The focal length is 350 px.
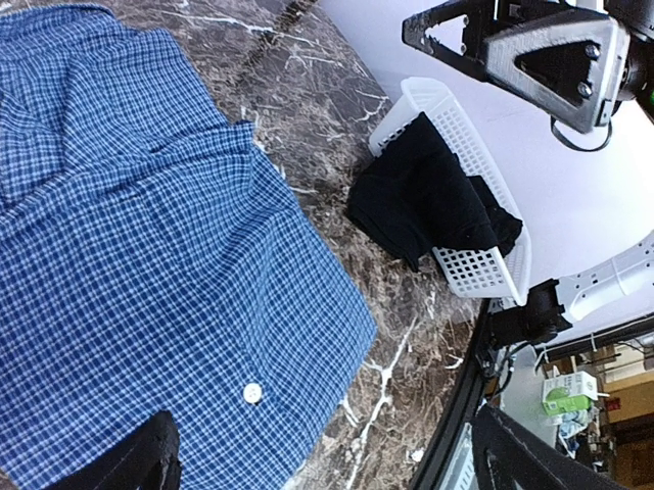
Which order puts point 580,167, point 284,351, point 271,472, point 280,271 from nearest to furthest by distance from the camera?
1. point 271,472
2. point 284,351
3. point 280,271
4. point 580,167

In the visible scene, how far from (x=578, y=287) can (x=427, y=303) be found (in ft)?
0.79

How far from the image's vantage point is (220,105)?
0.32m

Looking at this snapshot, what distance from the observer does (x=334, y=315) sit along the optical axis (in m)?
0.29

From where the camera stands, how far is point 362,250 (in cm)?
38.8

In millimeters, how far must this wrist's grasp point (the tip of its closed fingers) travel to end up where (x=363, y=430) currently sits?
237

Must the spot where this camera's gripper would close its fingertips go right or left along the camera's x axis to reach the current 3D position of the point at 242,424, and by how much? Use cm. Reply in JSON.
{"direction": "left", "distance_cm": 4.8}

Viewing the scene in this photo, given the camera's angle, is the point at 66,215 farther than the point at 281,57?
No

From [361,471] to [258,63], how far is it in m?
0.46

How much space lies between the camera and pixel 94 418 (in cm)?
14.4

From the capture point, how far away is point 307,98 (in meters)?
0.43

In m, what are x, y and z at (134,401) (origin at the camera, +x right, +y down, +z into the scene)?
(-0.098, 0.083, 0.157)

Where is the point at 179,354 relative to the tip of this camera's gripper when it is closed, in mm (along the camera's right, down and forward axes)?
(-79, 6, 85)

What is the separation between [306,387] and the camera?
23.5 cm

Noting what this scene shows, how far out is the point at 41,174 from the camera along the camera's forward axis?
16.5 cm

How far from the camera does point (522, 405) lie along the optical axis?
575 millimetres

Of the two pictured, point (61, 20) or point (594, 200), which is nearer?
point (61, 20)

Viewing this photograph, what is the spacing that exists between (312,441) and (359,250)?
0.22m

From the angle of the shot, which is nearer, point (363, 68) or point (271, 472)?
point (271, 472)

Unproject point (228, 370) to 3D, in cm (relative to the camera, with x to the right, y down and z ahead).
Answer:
(-5.2, 7.2, 19.2)

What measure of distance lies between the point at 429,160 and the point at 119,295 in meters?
0.35

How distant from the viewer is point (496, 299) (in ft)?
1.98

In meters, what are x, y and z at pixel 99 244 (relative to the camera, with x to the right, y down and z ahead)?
(-0.122, -0.001, 0.170)

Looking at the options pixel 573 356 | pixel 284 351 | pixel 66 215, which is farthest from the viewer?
pixel 573 356

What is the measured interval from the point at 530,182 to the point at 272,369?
2.070 ft

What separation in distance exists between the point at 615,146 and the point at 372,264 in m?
0.55

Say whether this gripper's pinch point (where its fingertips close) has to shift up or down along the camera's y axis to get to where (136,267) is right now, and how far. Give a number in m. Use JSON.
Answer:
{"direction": "up", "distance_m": 0.042}
